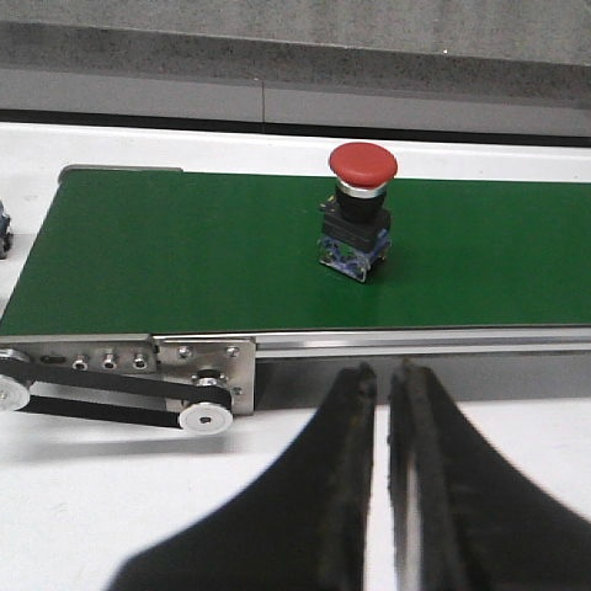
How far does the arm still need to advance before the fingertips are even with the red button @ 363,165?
About 228 mm.

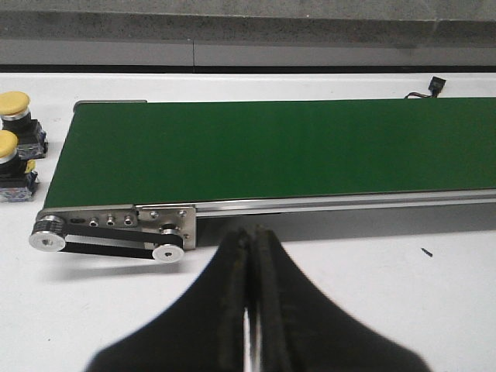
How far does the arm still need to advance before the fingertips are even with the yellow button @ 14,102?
About 321 mm.

